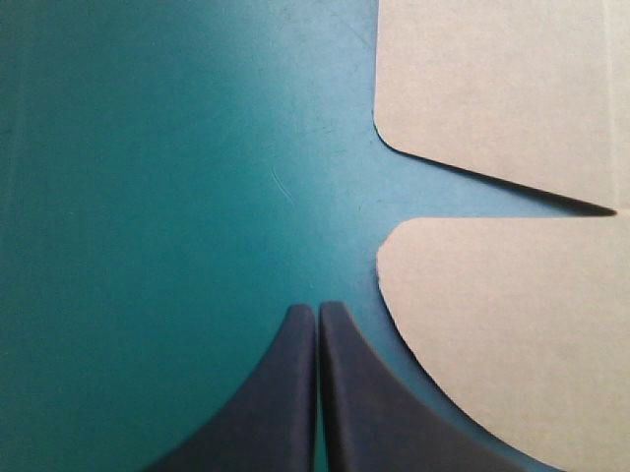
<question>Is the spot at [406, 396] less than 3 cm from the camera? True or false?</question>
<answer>false</answer>
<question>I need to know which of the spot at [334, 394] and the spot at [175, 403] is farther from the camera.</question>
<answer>the spot at [175, 403]</answer>
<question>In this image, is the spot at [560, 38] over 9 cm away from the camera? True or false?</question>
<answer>true</answer>
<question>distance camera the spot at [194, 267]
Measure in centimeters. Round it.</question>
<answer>about 21 cm</answer>
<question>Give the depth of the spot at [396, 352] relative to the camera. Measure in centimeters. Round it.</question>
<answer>about 19 cm</answer>
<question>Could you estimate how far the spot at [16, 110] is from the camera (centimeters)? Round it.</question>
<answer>about 25 cm</answer>
